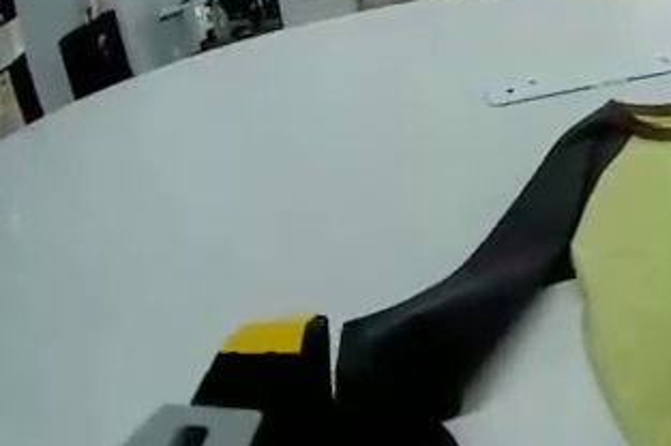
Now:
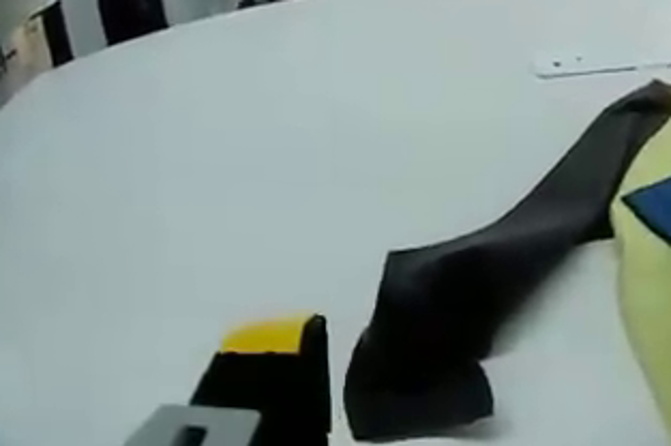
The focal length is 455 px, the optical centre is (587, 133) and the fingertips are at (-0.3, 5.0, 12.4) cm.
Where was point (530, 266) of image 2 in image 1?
[494, 317]
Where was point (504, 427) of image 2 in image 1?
out of view
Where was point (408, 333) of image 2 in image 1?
[372, 404]
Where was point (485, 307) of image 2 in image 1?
[451, 365]
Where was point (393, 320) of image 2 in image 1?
[355, 393]
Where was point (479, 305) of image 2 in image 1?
[445, 364]
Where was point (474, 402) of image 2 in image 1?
out of view
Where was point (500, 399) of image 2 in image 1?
out of view
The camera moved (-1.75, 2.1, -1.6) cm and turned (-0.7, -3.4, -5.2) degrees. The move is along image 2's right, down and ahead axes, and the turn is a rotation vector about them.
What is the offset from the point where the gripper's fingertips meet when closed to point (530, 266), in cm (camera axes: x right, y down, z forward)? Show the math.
In image 1: (494, 317)
Lens distortion: too large to triangulate
Estimated depth ≈ 27.1 cm
Right of the camera ≈ -3.5 cm
Down from the camera ≈ 8.3 cm
Offset = (right, down, depth) - fingertips = (-3.5, 8.3, 27.1) - (-0.3, 5.0, 12.4) = (-3.2, 3.3, 14.7) cm
If I closed now, would that point be between the fingertips? no
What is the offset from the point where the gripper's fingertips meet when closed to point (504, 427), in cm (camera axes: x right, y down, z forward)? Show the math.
In image 1: out of view, so can't triangulate
Estimated depth ≈ 19.9 cm
Right of the camera ≈ -4.3 cm
Down from the camera ≈ 15.4 cm
Offset = (right, down, depth) - fingertips = (-4.3, 15.4, 19.9) - (-0.3, 5.0, 12.4) = (-4.0, 10.4, 7.5) cm
If I closed now, would that point be between the fingertips? no
